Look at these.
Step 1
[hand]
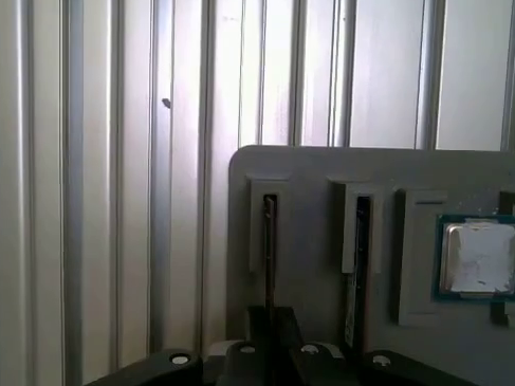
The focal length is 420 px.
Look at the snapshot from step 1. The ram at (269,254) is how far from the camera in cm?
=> 16.6
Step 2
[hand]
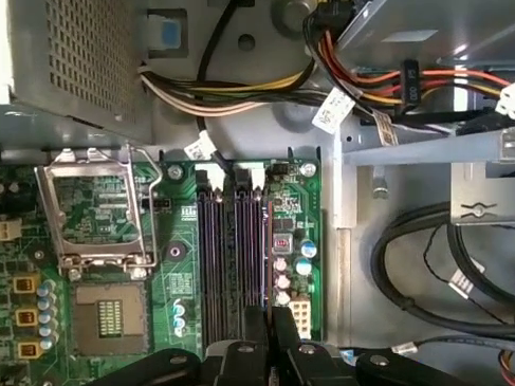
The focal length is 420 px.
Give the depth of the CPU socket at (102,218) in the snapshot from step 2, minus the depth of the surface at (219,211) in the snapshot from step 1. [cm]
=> 3.5
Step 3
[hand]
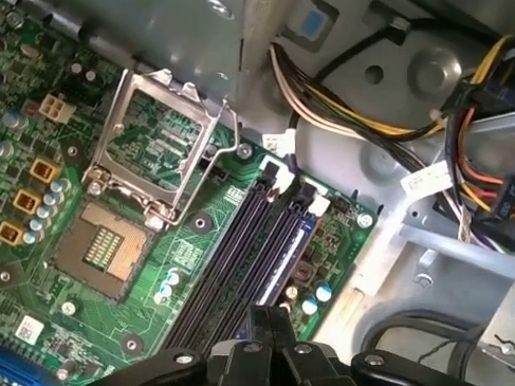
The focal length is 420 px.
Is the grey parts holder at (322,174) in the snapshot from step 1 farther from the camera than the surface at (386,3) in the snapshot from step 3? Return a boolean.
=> false
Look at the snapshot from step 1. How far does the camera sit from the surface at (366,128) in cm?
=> 18.9
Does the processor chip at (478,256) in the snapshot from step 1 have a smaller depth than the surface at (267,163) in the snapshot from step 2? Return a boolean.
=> true
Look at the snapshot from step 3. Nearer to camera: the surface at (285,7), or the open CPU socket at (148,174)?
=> surface at (285,7)
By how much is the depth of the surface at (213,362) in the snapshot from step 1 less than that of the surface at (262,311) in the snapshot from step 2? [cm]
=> 4.5
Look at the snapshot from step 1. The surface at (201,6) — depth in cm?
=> 18.3
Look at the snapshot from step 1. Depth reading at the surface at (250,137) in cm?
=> 18.7
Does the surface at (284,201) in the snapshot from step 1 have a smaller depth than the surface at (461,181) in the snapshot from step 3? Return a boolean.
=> true
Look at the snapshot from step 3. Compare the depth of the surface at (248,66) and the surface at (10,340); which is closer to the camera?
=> surface at (248,66)
